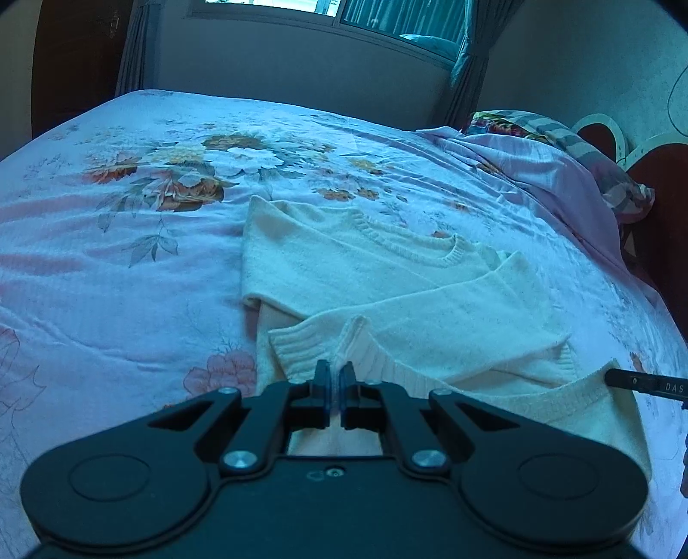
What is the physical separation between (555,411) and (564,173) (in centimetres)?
81.6

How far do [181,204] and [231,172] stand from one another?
0.119 m

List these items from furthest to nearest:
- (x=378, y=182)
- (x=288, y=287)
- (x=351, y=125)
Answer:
(x=351, y=125) > (x=378, y=182) > (x=288, y=287)

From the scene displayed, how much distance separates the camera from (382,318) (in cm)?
26.6

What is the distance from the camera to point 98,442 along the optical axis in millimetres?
54

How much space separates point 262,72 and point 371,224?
5.223 feet

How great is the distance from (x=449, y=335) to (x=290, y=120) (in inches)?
30.53

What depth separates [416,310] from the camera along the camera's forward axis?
0.942 feet

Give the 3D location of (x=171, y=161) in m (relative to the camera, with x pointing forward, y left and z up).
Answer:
(0.429, 0.261, 0.207)

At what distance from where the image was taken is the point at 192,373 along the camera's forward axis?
0.196m

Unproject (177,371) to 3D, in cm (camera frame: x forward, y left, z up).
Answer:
(19.2, 10.7, -5.4)

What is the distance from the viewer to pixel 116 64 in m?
1.156

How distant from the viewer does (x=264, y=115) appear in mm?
813

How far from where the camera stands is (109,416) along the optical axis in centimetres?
15.1

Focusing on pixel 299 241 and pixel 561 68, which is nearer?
pixel 299 241

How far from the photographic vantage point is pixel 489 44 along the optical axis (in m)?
1.312

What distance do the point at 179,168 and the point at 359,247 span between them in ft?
0.969

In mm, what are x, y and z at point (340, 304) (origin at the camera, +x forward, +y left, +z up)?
(272, -3, -11)

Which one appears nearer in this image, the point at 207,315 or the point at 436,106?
the point at 207,315

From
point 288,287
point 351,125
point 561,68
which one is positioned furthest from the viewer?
point 561,68

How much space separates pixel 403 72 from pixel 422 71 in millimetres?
122

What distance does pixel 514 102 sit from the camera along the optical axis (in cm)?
158.5
